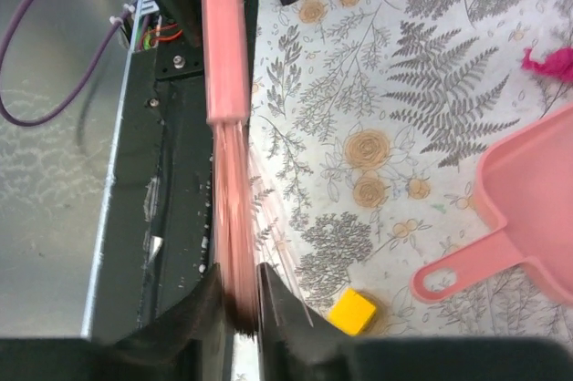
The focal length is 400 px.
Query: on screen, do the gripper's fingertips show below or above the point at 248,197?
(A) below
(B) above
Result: (A)
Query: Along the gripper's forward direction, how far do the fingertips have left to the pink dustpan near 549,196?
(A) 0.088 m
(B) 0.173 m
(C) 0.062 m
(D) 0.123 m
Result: (D)
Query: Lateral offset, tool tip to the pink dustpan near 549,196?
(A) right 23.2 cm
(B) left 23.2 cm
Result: (A)
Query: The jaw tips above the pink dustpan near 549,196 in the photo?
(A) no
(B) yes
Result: (A)
